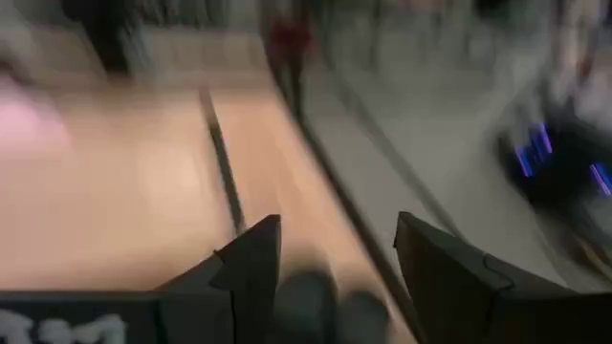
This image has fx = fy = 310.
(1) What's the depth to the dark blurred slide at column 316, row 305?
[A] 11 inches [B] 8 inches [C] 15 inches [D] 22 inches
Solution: C
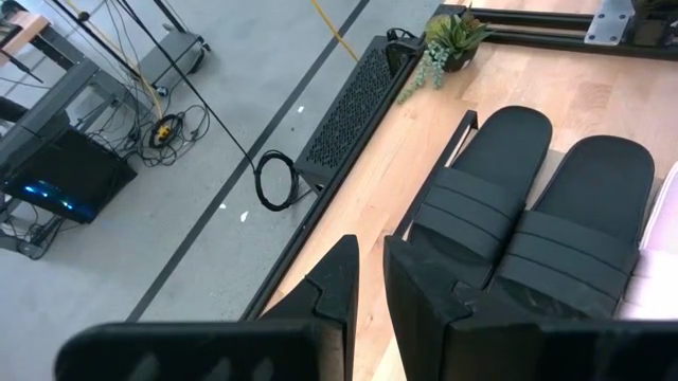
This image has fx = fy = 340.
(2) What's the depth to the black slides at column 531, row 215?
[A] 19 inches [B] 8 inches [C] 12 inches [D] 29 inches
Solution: C
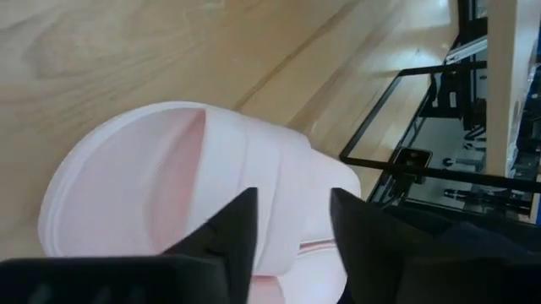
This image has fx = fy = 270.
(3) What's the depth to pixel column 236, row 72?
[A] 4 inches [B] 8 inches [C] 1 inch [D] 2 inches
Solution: B
